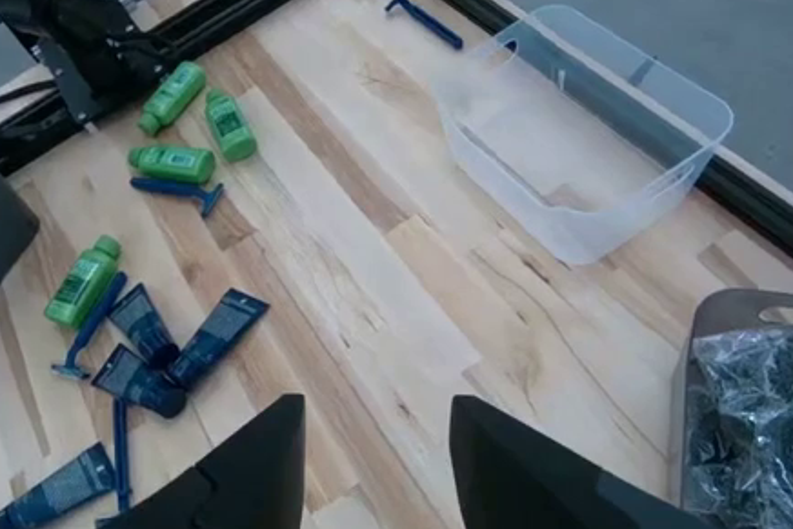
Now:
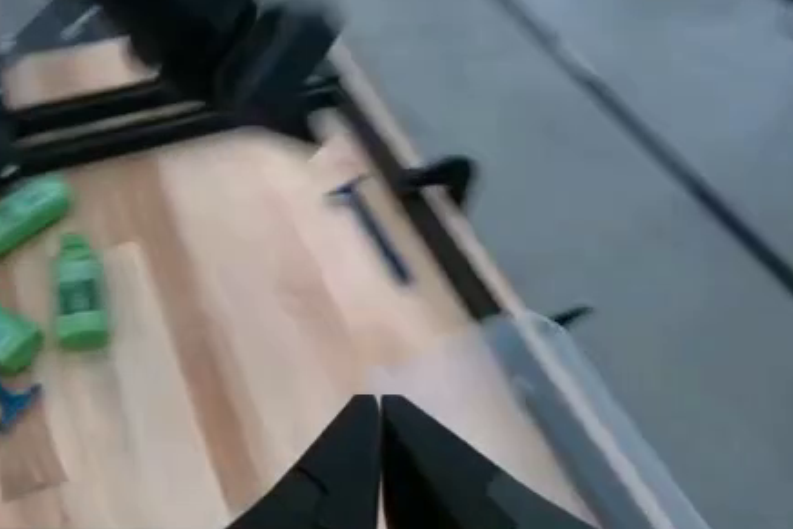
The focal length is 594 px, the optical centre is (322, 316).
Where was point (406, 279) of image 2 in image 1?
[460, 45]
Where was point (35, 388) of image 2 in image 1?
[219, 185]
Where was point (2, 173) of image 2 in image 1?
[154, 71]
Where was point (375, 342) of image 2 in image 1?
[444, 91]
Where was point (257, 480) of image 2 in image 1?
[381, 192]
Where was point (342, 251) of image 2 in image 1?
[405, 42]
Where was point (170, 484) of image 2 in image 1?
[322, 213]
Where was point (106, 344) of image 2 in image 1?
[254, 150]
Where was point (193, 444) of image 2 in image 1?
[331, 188]
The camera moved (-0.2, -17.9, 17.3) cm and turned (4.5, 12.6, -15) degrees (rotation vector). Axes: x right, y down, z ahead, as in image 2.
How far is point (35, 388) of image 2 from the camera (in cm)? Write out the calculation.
Match in image 1: (219, 185)
Lens distortion: small
Corrected for the turn = (219, 185) rotated by (-4.5, -12.6, 15) degrees = (115, 186)
Disparity in y = 186 − 388 = -202 px
Pixels from centre = 186 − 316 = -130 px
Depth = (focal length × move down − pixels from centre × move ahead) / disparity = (594 × (-17.9) − (-130) × 17.3) / (-202) = (-10632.6 − (-2249)) / (-202) = -8383.6 / (-202) = 41.5 cm
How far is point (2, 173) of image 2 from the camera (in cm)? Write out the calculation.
Match in image 1: (154, 71)
Lens distortion: small
Corrected for the turn = (154, 71) rotated by (-4.5, -12.6, 15) degrees = (80, 53)
Disparity in y = 53 − 173 = -120 px
Pixels from centre = 53 − 316 = -263 px
Depth = (focal length × move down − pixels from centre × move ahead) / disparity = (594 × (-17.9) − (-263) × 17.3) / (-120) = (-10632.6 − (-4549.9)) / (-120) = -6082.7 / (-120) = 50.7 cm
